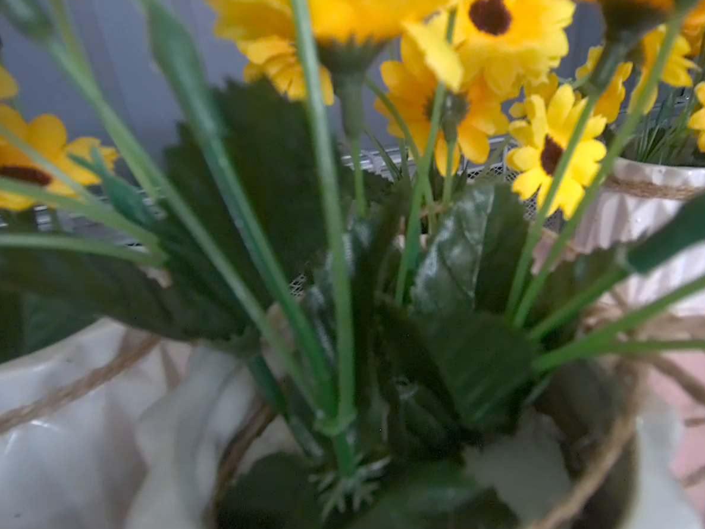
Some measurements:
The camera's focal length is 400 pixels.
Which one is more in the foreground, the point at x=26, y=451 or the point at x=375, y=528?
point at x=375, y=528
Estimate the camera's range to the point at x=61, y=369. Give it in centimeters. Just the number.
11.1
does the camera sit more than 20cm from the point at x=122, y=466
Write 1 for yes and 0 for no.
0
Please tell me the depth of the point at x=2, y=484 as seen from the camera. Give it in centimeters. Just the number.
11.0
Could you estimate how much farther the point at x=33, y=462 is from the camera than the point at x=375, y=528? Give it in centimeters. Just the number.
5.1
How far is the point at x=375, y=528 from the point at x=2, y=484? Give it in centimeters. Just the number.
10.2
